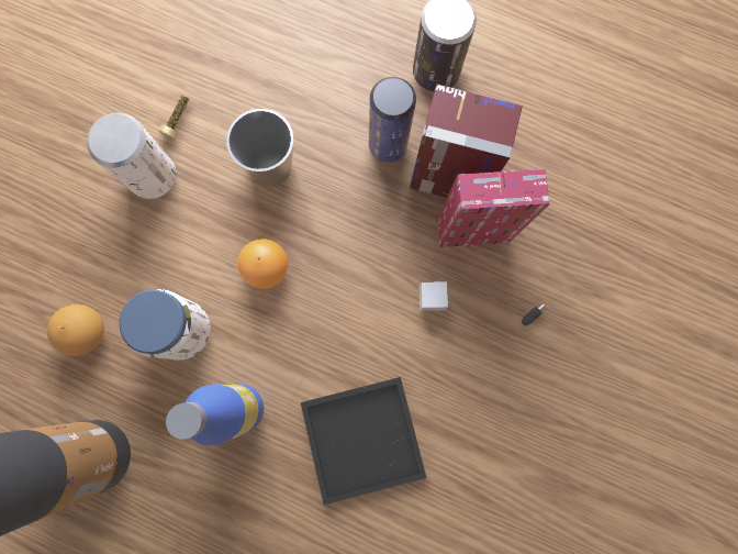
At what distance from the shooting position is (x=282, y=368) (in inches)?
28.54

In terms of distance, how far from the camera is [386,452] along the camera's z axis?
70.5 cm

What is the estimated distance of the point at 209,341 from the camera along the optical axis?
28.73 inches

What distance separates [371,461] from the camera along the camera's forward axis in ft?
2.307

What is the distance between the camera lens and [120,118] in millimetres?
653

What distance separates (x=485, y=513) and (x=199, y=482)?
35.0 cm

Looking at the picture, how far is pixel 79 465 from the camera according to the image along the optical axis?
576 mm

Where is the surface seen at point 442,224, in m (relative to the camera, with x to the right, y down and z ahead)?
(0.092, -0.065, 0.725)

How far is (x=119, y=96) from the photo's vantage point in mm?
789

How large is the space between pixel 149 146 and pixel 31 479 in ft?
1.222

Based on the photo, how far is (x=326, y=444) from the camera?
0.706 metres

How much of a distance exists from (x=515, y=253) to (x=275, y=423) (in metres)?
0.377

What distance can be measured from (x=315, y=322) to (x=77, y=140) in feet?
1.344

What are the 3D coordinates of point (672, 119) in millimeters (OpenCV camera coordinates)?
(416, -216, 793)

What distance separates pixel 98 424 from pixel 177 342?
15.5cm

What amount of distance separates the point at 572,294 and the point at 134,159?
0.560 m

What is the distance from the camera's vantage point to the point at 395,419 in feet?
2.338

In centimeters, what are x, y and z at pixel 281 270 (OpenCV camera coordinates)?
(-10.7, -0.7, 70.5)
